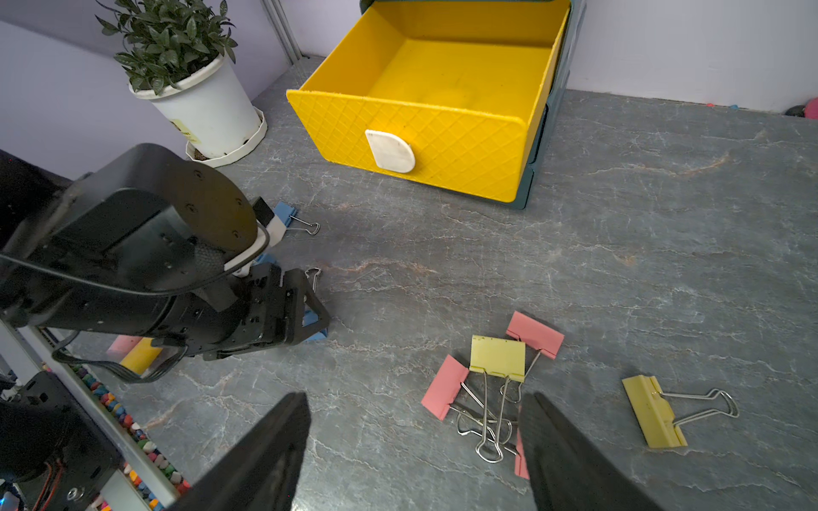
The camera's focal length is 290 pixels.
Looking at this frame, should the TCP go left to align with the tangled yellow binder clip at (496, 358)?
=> No.
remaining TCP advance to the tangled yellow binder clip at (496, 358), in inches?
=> Approx. 5.6 in.
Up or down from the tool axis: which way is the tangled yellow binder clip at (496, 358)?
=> Down.
